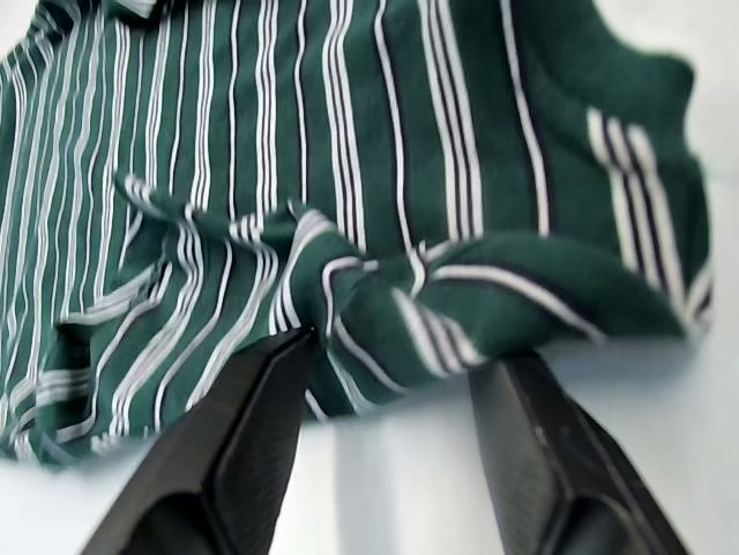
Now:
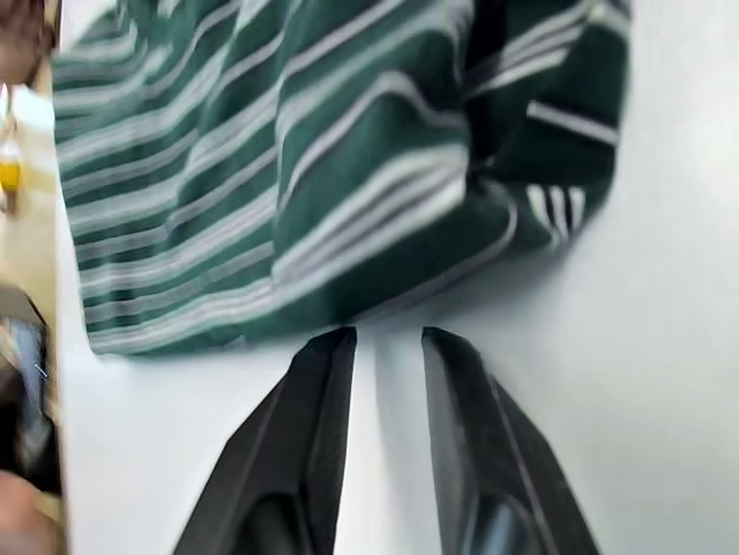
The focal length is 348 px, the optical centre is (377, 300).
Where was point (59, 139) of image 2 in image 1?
out of view
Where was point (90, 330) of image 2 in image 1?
out of view
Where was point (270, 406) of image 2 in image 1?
on the gripper
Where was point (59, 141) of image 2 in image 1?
out of view
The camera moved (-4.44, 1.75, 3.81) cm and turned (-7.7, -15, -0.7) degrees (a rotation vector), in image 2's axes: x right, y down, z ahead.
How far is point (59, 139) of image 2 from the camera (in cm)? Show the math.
Same point in image 1: out of view, so can't triangulate
Depth ≈ 22.6 cm
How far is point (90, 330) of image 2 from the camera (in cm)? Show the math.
Same point in image 1: out of view, so can't triangulate
Depth ≈ 23.5 cm
